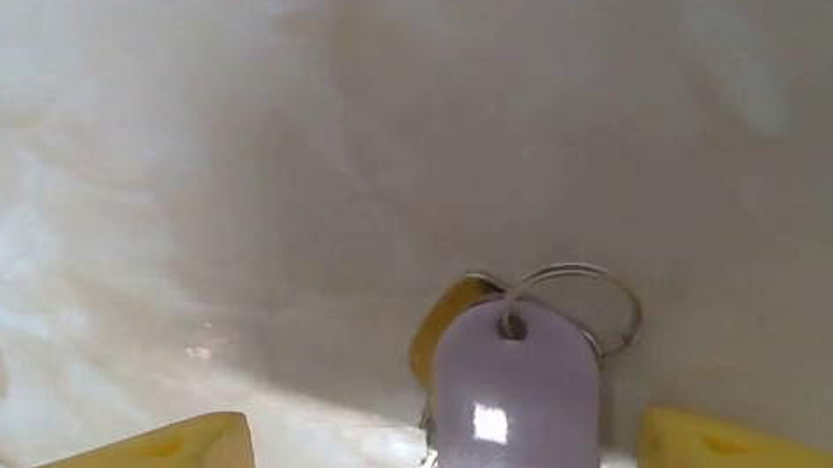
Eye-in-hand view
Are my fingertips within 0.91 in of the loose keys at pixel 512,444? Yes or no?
yes
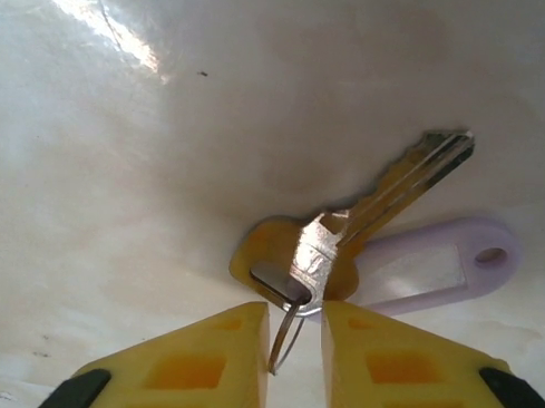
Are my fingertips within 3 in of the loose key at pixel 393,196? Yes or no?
yes
